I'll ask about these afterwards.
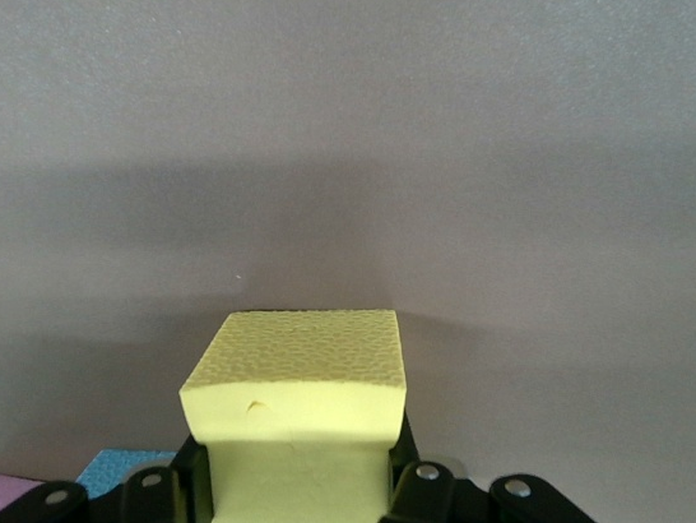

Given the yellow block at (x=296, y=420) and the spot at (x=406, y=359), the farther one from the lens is the spot at (x=406, y=359).
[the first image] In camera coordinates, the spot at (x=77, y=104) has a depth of 16.7 centimeters.
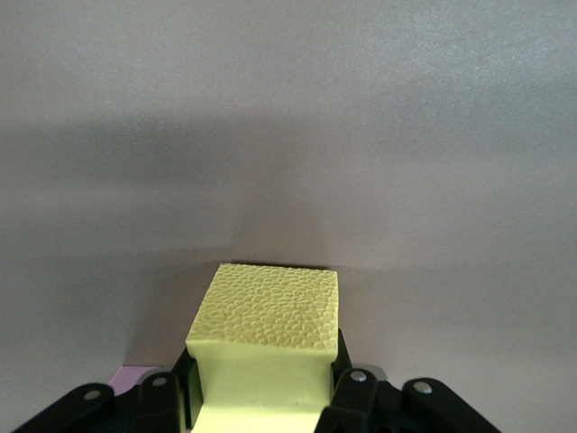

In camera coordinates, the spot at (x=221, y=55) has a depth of 15.6 centimeters.
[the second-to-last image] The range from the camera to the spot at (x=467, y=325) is 17.7 centimeters.
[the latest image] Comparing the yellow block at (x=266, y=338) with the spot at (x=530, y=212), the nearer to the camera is the yellow block at (x=266, y=338).
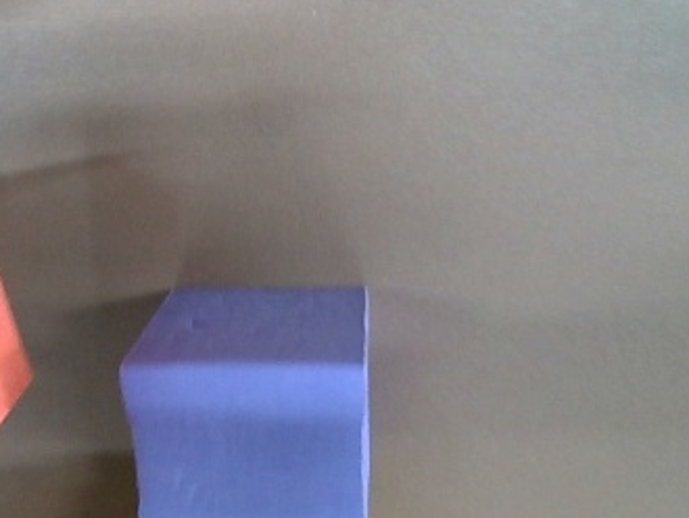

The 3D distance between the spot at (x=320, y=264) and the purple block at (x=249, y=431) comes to 6.9 centimeters.
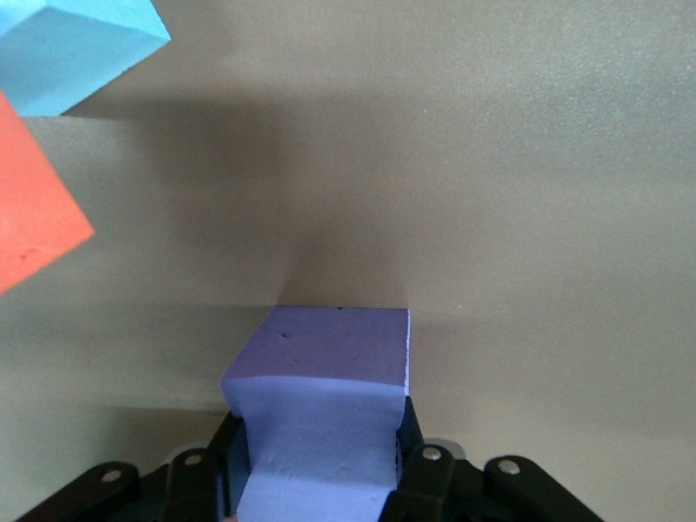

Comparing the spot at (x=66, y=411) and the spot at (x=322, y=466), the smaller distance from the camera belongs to the spot at (x=322, y=466).
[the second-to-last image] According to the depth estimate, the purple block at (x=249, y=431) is 18.4 centimeters from the camera.
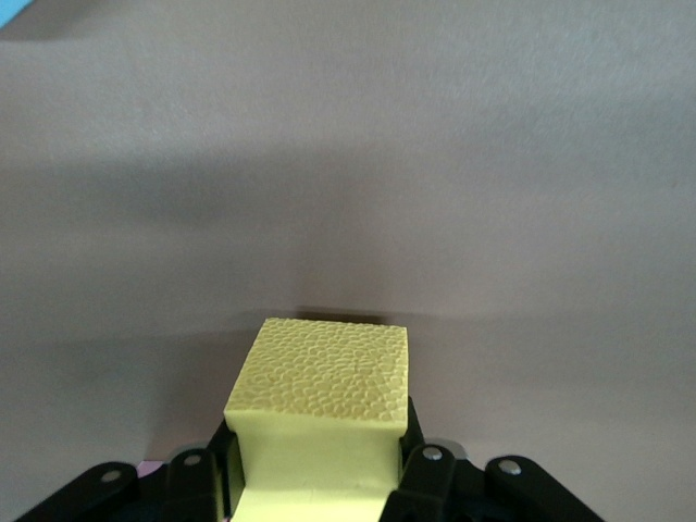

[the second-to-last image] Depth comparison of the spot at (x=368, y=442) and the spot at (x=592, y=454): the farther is the spot at (x=592, y=454).
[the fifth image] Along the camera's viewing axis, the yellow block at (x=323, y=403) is 13.0 centimeters out.
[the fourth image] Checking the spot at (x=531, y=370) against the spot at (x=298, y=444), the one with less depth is the spot at (x=298, y=444).
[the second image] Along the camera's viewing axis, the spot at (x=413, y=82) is 15.4 centimeters out.
